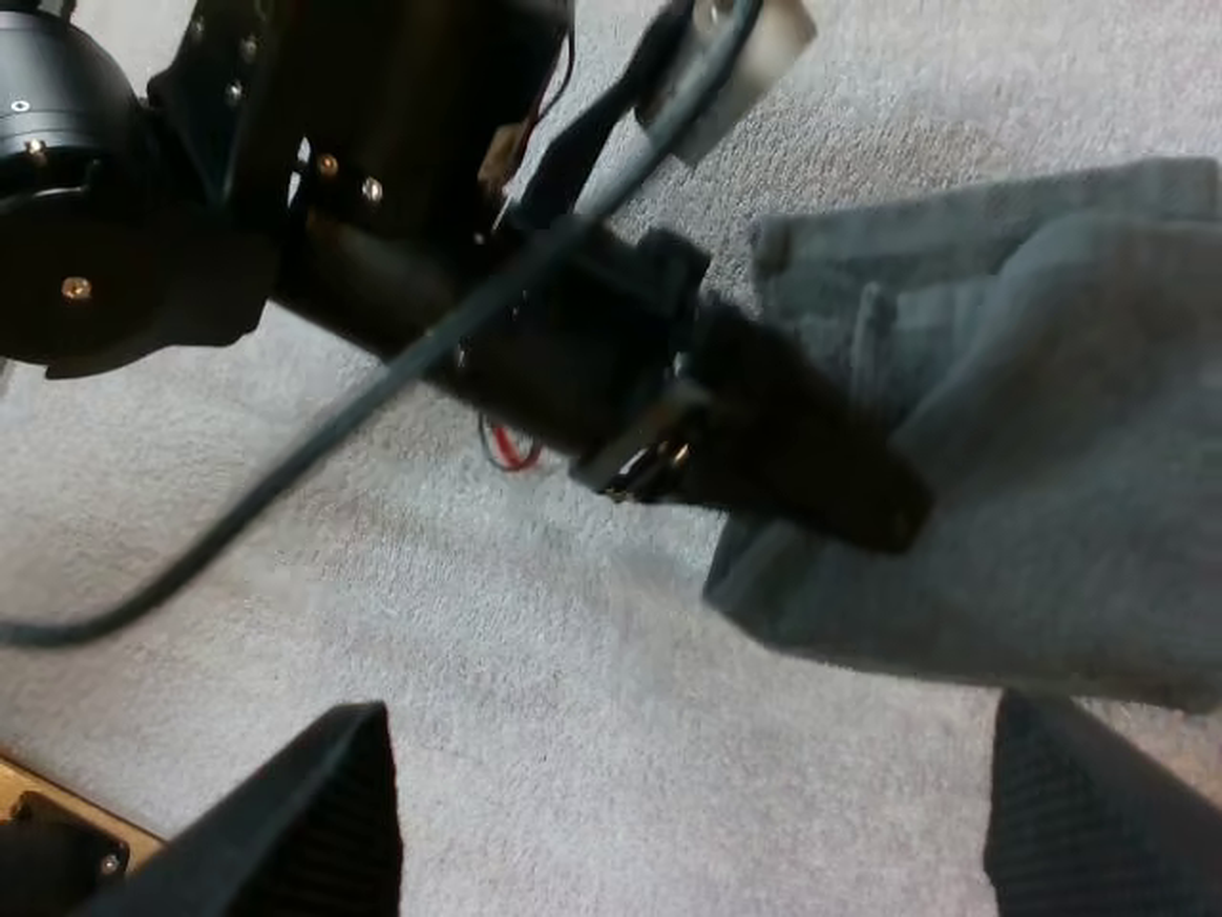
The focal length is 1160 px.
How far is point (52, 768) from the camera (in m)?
0.531
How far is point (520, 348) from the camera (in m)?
0.241
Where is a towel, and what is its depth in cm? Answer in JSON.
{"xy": [1032, 478], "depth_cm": 32.6}
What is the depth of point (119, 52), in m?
0.648
